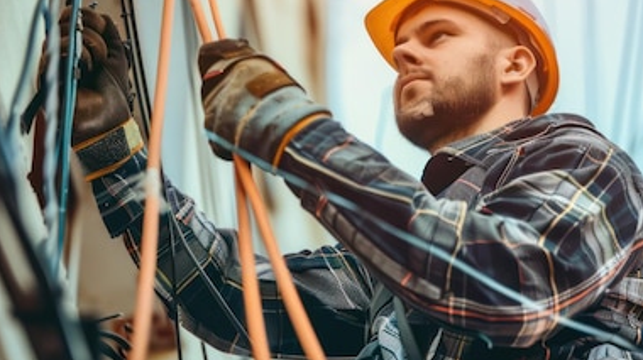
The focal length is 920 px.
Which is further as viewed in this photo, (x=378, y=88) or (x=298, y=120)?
(x=378, y=88)

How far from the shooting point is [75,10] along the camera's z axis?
133 cm

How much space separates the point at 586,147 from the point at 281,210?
141 centimetres

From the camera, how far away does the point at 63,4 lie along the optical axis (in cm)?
177

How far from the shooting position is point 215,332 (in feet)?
5.79

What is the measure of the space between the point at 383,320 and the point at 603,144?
46cm

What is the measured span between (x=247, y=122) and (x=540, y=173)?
1.47 feet

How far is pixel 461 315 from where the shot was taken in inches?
46.7

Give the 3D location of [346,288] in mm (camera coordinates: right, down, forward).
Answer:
(49, 216, 1832)

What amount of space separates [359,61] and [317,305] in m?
1.04

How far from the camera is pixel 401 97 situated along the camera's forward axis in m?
1.85

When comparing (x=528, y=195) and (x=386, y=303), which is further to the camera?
(x=386, y=303)

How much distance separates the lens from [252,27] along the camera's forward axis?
2.74 meters

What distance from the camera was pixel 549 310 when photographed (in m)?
1.21

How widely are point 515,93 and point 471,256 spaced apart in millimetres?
852

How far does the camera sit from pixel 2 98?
1346 millimetres

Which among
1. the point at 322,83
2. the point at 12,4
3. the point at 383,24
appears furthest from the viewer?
the point at 322,83

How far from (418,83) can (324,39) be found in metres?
1.02

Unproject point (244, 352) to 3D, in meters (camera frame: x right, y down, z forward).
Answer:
(-0.15, 0.33, 1.78)

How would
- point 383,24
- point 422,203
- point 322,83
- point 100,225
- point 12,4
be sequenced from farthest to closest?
point 322,83
point 383,24
point 100,225
point 12,4
point 422,203

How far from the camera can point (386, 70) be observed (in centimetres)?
253

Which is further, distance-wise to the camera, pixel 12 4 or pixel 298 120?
pixel 12 4

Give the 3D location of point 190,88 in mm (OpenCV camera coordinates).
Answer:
(-341, -238, 2381)
